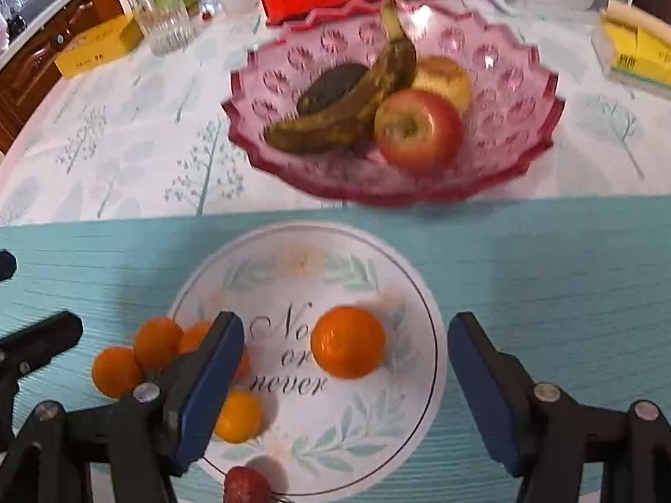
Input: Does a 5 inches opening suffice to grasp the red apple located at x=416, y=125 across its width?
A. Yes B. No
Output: A. Yes
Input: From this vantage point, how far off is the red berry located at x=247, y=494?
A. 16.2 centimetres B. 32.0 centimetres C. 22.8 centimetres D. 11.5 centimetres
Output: A. 16.2 centimetres
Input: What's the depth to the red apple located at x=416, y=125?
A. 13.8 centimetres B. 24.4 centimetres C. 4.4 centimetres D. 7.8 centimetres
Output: B. 24.4 centimetres
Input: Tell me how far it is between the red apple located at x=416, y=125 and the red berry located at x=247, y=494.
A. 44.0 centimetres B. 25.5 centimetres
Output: B. 25.5 centimetres
